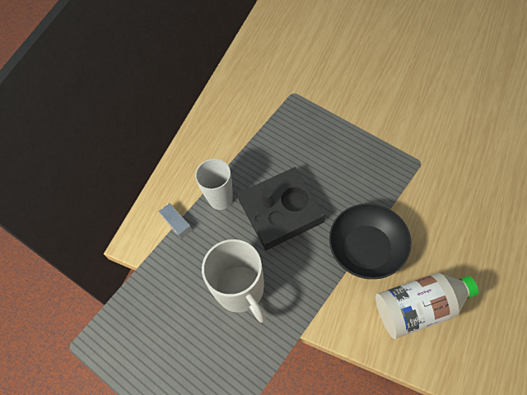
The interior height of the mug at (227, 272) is 9.9 cm.
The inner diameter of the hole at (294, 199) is 4.5 cm.
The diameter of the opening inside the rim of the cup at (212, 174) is 5.2 cm.
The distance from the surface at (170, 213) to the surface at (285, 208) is 19.3 cm.
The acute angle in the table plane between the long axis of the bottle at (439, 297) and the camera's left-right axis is 18 degrees.
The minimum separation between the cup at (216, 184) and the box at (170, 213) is 4.9 cm.
